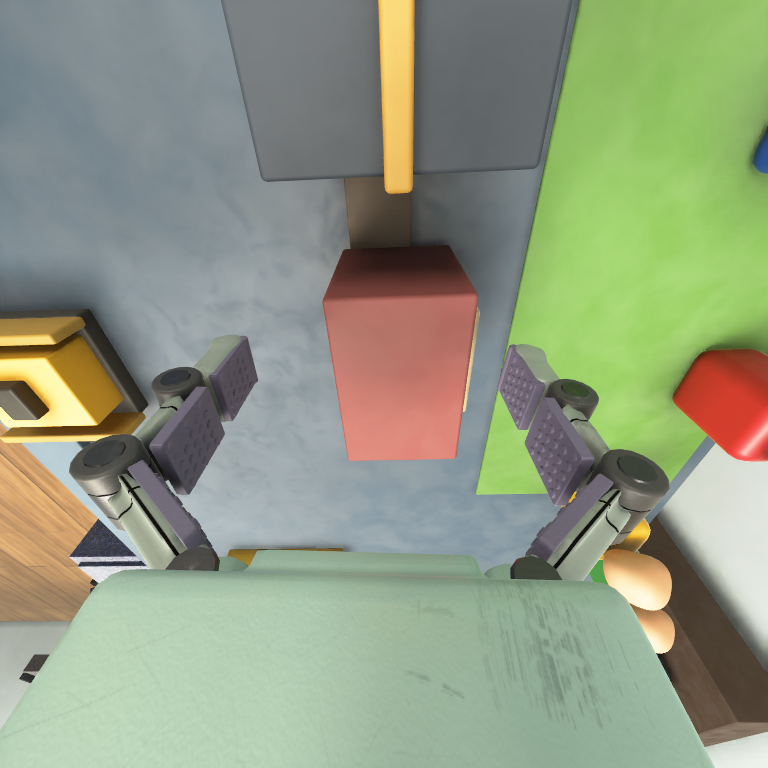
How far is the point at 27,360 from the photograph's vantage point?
0.226 meters

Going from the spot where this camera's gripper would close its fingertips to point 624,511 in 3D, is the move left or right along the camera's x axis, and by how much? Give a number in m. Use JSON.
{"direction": "right", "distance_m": 0.061}

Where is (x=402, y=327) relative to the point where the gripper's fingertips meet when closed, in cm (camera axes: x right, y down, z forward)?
(1.1, -1.7, 1.3)

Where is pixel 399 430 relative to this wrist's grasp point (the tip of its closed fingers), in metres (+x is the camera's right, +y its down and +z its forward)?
(0.012, 0.037, 0.053)

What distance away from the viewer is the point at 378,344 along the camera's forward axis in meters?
0.158

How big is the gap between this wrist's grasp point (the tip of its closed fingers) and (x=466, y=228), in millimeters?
136

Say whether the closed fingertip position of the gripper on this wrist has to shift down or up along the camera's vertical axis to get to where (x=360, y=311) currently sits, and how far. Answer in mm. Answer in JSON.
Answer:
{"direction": "up", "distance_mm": 23}

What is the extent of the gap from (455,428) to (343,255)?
0.125m

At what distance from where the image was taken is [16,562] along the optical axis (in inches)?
86.96

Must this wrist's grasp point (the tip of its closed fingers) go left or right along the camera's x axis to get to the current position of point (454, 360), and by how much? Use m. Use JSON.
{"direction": "right", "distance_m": 0.038}

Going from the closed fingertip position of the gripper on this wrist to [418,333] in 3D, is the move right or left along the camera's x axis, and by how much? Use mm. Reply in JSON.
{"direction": "right", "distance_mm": 19}

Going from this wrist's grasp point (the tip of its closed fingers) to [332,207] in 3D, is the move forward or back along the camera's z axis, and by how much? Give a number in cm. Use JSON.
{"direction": "forward", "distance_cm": 7.2}

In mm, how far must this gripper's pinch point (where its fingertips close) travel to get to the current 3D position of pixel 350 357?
27

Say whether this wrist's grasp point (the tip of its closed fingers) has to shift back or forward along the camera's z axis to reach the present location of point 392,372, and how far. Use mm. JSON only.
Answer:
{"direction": "forward", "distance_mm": 28}

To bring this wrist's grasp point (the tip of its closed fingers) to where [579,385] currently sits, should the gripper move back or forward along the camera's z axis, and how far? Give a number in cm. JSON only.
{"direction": "back", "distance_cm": 3.1}

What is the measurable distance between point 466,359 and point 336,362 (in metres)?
0.065

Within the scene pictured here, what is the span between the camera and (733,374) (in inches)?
9.53

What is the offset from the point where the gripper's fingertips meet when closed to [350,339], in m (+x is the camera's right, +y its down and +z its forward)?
(-0.014, -0.012, 0.017)

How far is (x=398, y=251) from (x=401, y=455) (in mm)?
127

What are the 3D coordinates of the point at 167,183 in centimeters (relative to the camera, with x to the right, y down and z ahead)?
(-13.6, -12.6, 20.5)
